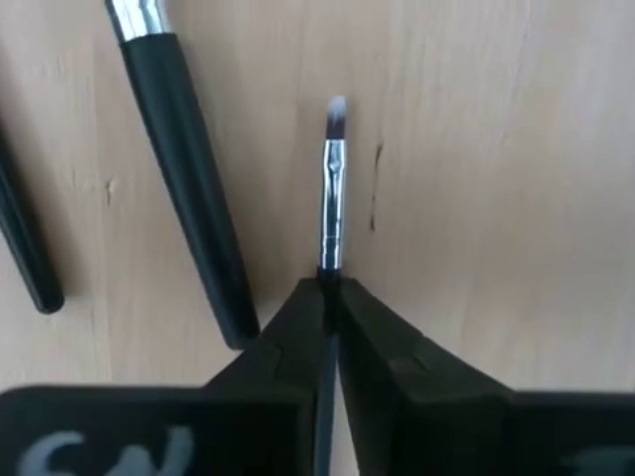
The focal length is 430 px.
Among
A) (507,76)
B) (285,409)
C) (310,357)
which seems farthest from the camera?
(507,76)

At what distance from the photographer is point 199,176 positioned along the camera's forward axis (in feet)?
0.259

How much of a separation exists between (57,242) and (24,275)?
0.013m

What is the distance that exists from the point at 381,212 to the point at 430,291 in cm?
2.3

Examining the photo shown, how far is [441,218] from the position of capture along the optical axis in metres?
0.097

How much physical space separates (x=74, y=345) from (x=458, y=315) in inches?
3.58

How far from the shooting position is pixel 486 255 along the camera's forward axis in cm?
10.0

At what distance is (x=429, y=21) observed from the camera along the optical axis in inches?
3.32

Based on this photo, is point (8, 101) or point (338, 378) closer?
point (8, 101)

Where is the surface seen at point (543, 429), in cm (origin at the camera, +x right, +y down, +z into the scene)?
(1.8, 1.6, 3.6)

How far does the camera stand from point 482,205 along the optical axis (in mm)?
96

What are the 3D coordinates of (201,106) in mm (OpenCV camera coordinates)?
(-24, -27, 88)

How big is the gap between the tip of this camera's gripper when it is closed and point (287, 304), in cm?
2.3

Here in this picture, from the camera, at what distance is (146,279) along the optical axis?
90 millimetres

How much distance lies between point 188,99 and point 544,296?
9.1 cm

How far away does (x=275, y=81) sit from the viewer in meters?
0.087

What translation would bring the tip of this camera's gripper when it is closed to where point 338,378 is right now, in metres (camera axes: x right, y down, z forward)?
(0.003, 0.016, -0.002)

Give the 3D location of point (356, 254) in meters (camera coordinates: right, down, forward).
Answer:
(0.009, 0.004, 0.100)

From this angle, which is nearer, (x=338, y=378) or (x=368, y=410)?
(x=368, y=410)

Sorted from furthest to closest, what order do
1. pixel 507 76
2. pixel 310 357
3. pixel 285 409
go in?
pixel 507 76
pixel 310 357
pixel 285 409

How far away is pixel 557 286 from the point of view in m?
0.103

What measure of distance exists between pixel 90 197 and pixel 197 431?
67 millimetres

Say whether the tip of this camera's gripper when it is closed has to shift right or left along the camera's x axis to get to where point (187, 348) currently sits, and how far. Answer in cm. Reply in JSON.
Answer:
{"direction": "left", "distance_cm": 3.3}

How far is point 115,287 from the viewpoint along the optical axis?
90mm

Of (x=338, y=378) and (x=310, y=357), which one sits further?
(x=338, y=378)
